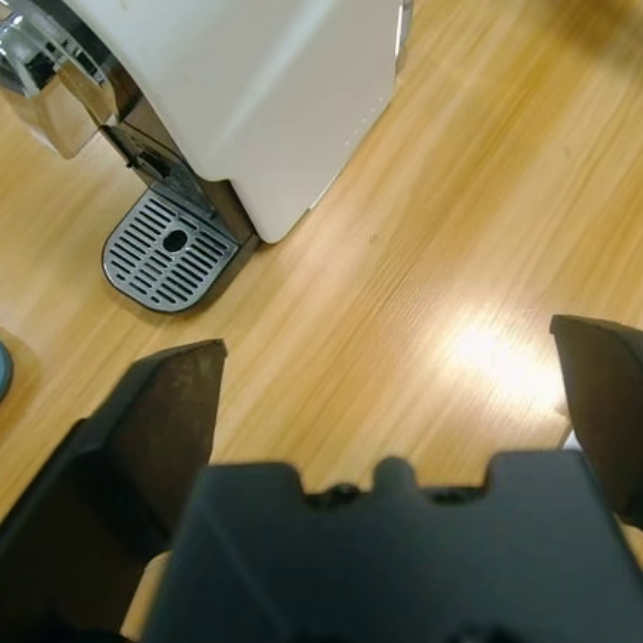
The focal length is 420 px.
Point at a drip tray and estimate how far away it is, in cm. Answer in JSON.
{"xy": [163, 258], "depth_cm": 31.4}
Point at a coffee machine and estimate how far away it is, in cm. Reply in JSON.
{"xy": [237, 103], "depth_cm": 21.1}
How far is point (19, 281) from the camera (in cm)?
33.1
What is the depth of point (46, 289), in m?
0.331
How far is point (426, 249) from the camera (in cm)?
35.3
